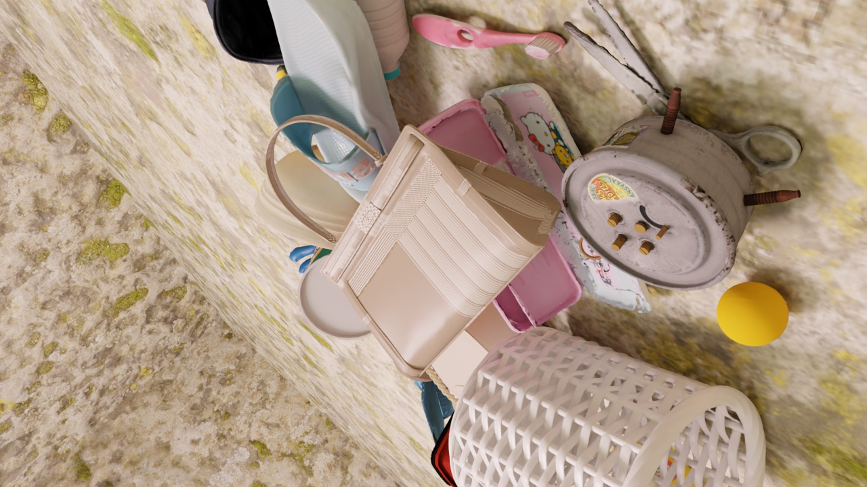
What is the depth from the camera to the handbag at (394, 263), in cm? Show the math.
Edge pixels: (284, 121), (486, 308)
Physical size parallel to the image plane ~ 20.3 cm
Size in pixels = sqrt((486 - 284)**2 + (308 - 121)**2) = 275 px
Focal length ~ 620 px
Distance from the camera = focal length * physical size / size in pixels = 620 * 20.3 / 275 = 45.8 cm
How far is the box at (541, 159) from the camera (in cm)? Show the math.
Edge pixels: (506, 85), (634, 312)
Physical size parallel to the image plane ~ 19.7 cm
Size in pixels = sqrt((634 - 506)**2 + (312 - 85)**2) = 261 px
Distance from the camera = focal length * physical size / size in pixels = 620 * 19.7 / 261 = 46.8 cm
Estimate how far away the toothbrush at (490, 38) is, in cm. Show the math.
Edge pixels: (411, 23), (564, 46)
Physical size parallel to the image plane ~ 10.3 cm
Size in pixels = sqrt((564 - 411)**2 + (46 - 23)**2) = 155 px
Distance from the camera = focal length * physical size / size in pixels = 620 * 10.3 / 155 = 41.2 cm
